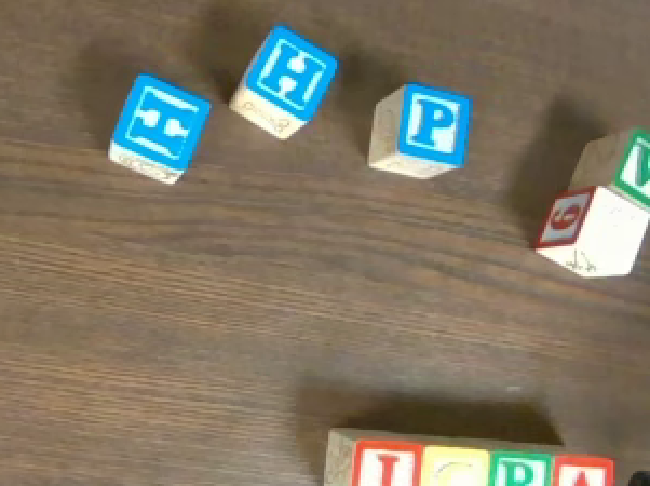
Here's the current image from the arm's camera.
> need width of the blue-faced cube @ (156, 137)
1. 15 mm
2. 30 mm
2
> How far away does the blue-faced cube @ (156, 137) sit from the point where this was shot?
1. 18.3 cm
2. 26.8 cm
2
